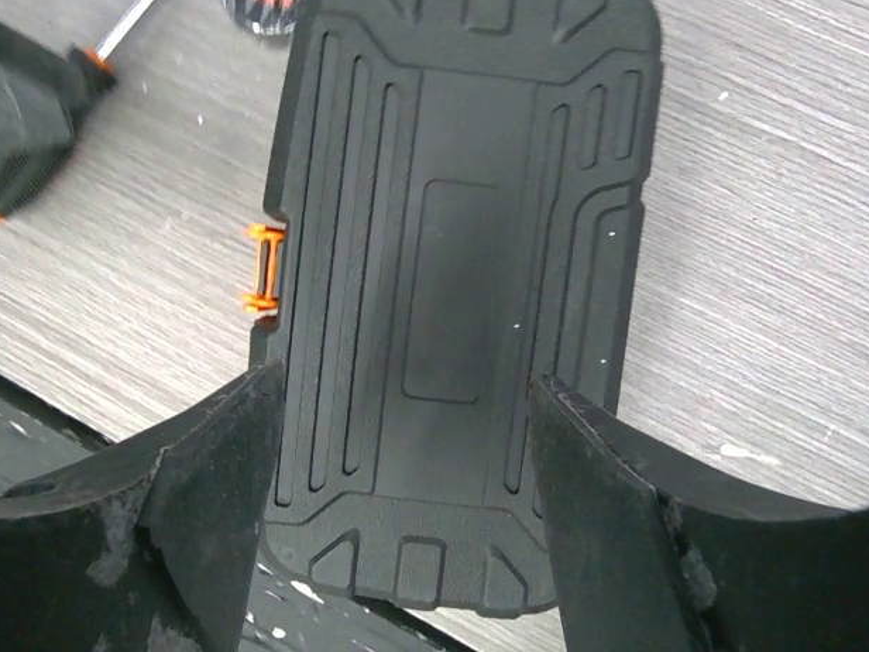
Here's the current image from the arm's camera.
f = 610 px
### From the viewpoint of someone facing the lens, which side is the big orange screwdriver at pixel [10, 175] on when compared to the orange latch at pixel [268, 234], left or right?
Right.

### If you listed the objects in the order a Hebrew reader scans a line, which comes last, the orange latch at pixel [268, 234] or the big orange screwdriver at pixel [10, 175]?
The big orange screwdriver.

